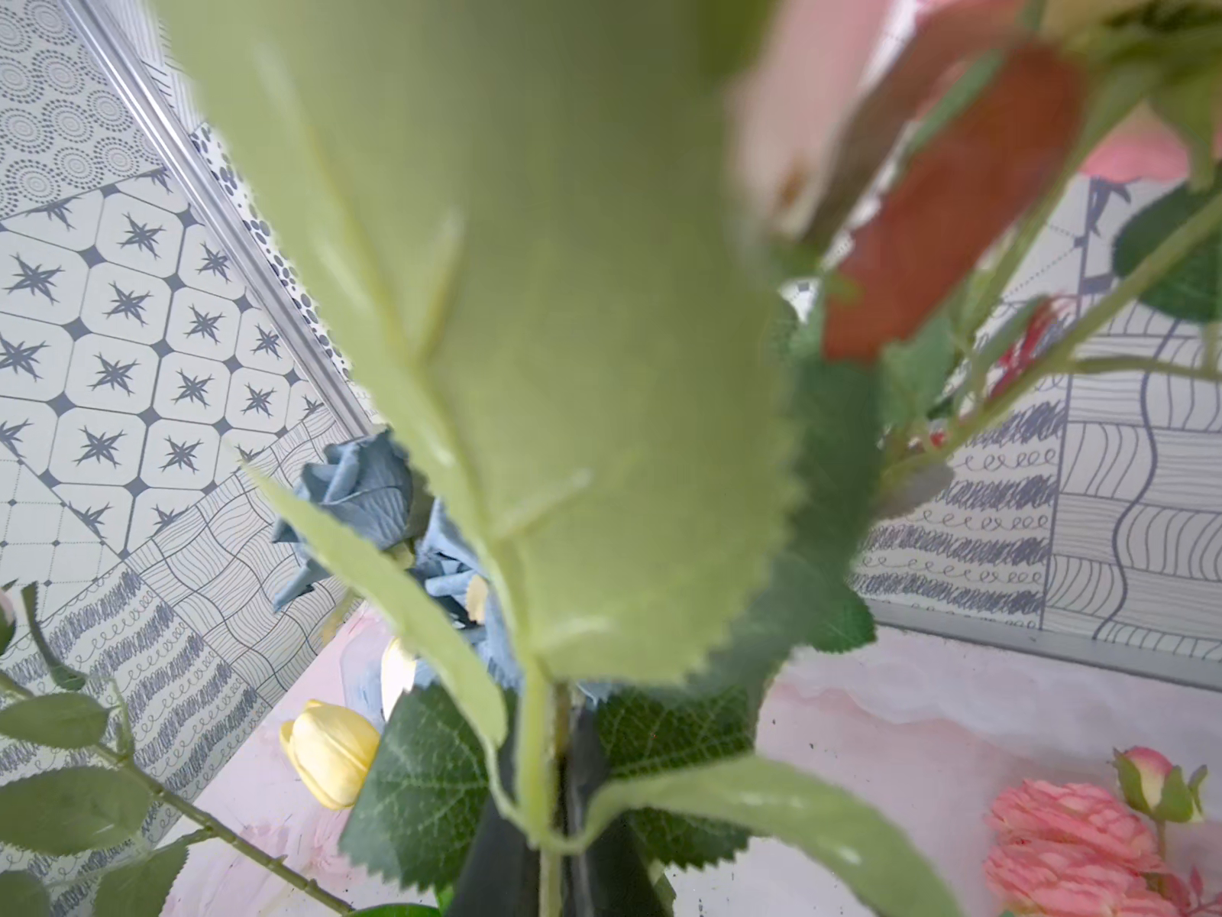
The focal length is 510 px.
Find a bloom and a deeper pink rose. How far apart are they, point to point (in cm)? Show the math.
Bloom: pixel (328, 743), depth ≈ 21.9 cm
Deeper pink rose: pixel (1071, 813), depth ≈ 27.6 cm
Gap in the image plane ≈ 38.2 cm
Depth gap = 27.6 - 21.9 = 5.7 cm
Total distance = sqrt(gap in the image plane^2 + depth gap^2) = sqrt(38.2^2 + 5.7^2) = 38.6 cm
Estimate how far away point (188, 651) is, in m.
0.67
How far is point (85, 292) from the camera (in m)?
0.58
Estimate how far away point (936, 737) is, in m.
0.38
